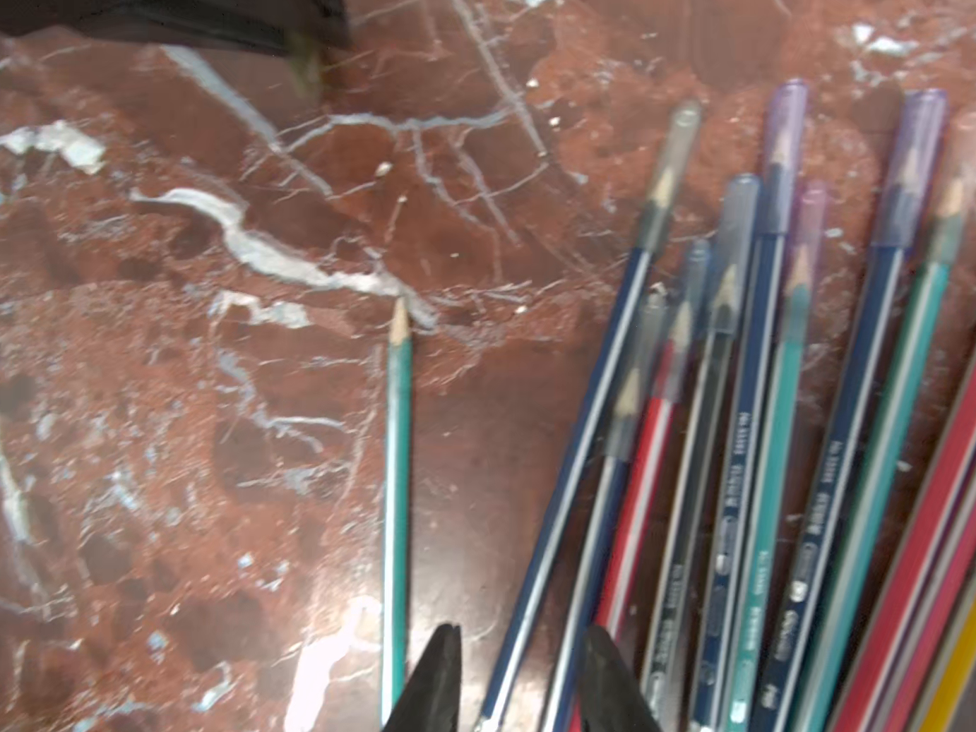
Depth-wise, along the approach, the dark blue pencil at 924,104 lies in front of the fingers by 95 millimeters.
In the wrist camera view, aligning the jaws with the dark blue pencil at 924,104 takes a move of 118 millimeters right and 92 millimeters up.
Straight-line range from the fingertips to the teal pencil at 402,346: 92 millimeters.
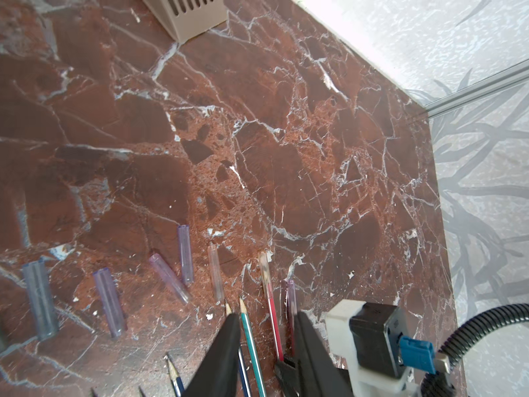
Depth-wise, along the approach, the green pencil lies in front of the fingers by 88 millimeters.
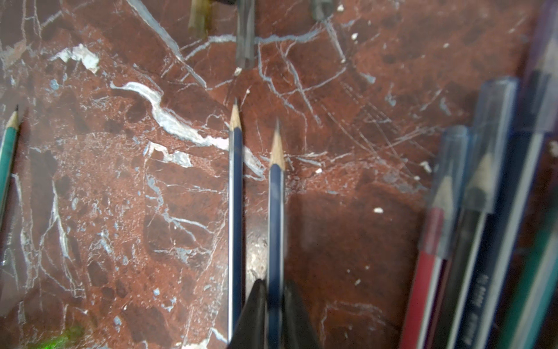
Depth-wise, along the approach, the translucent cap at 498,91 lies in front of the fingers by 15 millimeters.
